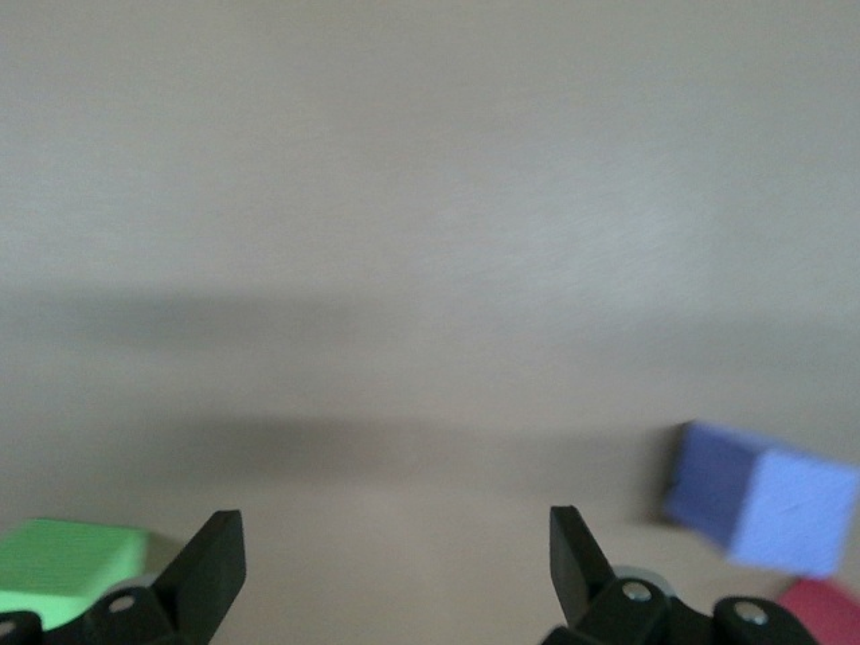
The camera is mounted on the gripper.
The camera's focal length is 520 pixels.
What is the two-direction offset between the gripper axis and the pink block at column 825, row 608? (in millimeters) It's 243 mm right and 123 mm down in the gripper's frame.
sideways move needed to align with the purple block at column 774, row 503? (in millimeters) 182 mm right.
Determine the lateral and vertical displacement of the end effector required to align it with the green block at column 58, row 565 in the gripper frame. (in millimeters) Shift 174 mm left and 69 mm down.
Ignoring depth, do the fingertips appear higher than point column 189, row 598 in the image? Yes.
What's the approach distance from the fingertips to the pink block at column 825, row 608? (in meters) That'd be 0.125 m.
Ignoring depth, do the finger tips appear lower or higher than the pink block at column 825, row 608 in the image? In the image, the finger tips appear higher than the pink block at column 825, row 608.
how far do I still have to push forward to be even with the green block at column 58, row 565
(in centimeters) Around 8.5 cm to go.
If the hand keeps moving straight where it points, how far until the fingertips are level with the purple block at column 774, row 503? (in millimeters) The purple block at column 774, row 503: 87 mm.
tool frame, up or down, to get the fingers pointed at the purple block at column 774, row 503 Move down.
